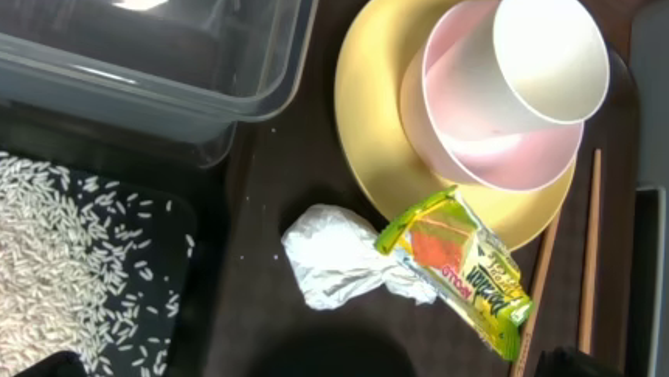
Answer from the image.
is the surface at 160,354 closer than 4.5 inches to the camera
no
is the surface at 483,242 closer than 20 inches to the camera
yes
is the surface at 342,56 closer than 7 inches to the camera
no
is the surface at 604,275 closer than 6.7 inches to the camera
no
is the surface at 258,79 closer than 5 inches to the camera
no
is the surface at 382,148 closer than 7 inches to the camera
no
